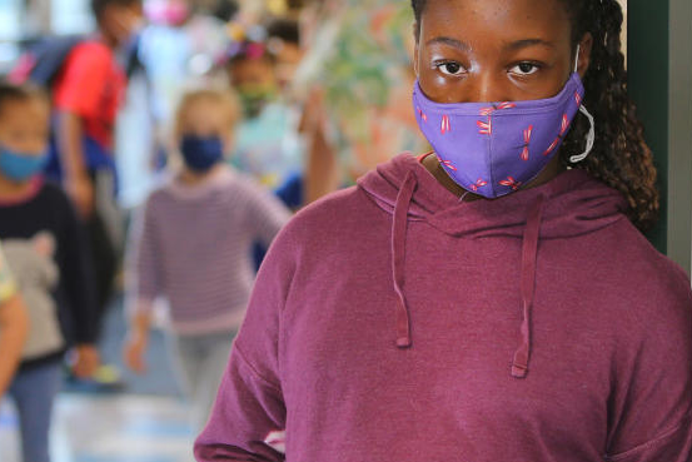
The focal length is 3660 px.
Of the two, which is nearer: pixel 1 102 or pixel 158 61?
pixel 1 102

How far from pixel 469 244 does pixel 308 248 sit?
174 mm

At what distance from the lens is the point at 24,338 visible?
7906 mm

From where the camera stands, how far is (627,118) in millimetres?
3492

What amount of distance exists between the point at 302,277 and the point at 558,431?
33 centimetres

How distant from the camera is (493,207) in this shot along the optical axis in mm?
3390

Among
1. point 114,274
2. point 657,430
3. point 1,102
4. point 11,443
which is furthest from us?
point 114,274

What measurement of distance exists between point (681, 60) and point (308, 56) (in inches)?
187

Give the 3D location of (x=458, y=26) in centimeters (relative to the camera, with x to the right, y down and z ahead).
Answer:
(10, -18, 332)

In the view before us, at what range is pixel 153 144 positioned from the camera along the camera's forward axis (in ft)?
56.3

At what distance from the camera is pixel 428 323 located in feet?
10.9

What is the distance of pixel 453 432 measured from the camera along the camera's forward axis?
3.25m

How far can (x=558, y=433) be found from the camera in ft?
10.7

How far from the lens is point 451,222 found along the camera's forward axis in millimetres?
3386

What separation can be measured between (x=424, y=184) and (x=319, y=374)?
22 cm

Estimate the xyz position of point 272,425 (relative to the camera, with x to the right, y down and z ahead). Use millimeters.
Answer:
(-72, 189, 3570)

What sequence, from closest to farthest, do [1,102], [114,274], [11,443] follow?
[1,102], [11,443], [114,274]

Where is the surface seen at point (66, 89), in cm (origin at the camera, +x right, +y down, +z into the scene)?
(-106, -54, 1390)

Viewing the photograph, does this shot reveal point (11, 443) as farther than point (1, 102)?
Yes

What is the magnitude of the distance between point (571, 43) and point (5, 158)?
5611 mm

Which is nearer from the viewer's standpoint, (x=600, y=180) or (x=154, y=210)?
(x=600, y=180)

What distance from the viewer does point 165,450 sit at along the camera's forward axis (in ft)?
38.9

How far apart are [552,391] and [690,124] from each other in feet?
1.72
